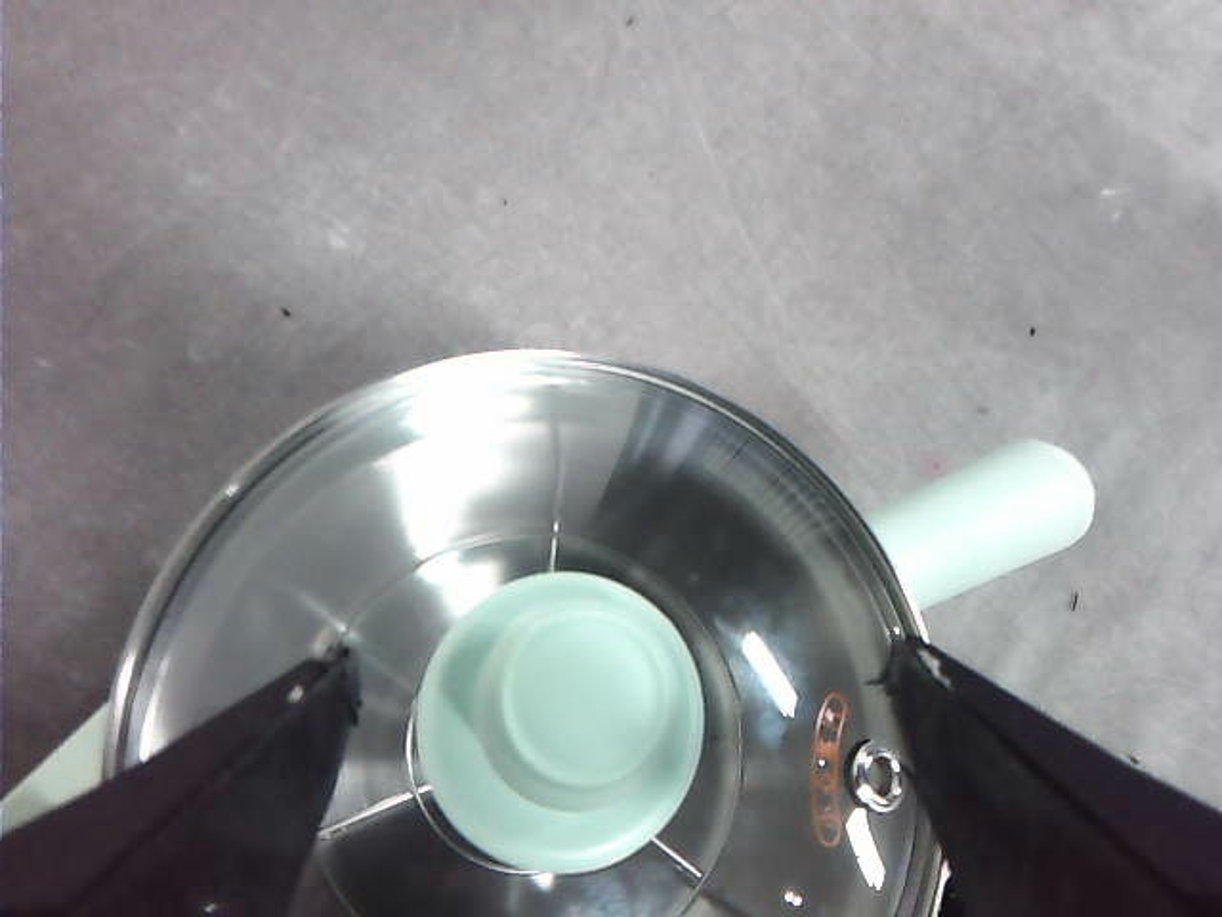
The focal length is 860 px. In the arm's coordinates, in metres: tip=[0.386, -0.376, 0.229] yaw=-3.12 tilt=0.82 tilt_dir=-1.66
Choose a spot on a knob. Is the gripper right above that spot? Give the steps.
Knob: at (560, 717)
Spot straight below the gripper: (626, 680)
Error right in the picture ≈ -0.010 m
Error up in the picture ≈ -0.006 m
Picture right, in the arm's axes = (cos(yaw), sin(yaw)) = (cos(-3.12), sin(-3.12)) = (-1.000, -0.022)
Picture up, in the arm's axes = (-sin(yaw), cos(yaw)) = (0.022, -1.000)
Move = error right × picture right + error up × picture up = -0.010 × (-1.000, -0.022) + (-0.006) × (0.022, -1.000) = (0.010, 0.006) m
New position = tip + move = (0.386, -0.376) + (0.010, 0.006) = (0.396, -0.370) m
Length of the move = √(0.010² + 0.006²) = 0.012 m
Lined up (within 0.02 m)? 0.012 < 0.02, so yes
